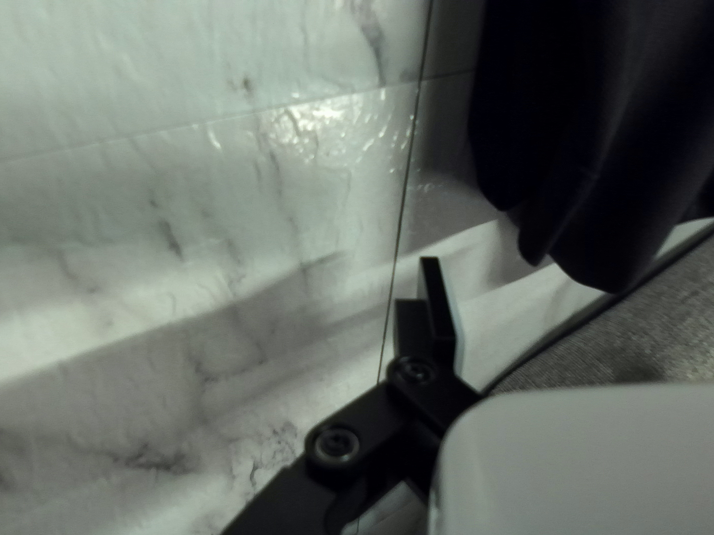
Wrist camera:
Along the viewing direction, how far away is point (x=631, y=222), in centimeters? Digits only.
17.6
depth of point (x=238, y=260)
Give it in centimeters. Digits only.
14.5
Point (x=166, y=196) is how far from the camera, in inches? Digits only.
4.8
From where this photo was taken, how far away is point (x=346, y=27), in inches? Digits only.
4.8
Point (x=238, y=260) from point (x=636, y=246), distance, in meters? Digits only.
0.135
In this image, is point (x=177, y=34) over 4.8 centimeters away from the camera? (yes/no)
Yes
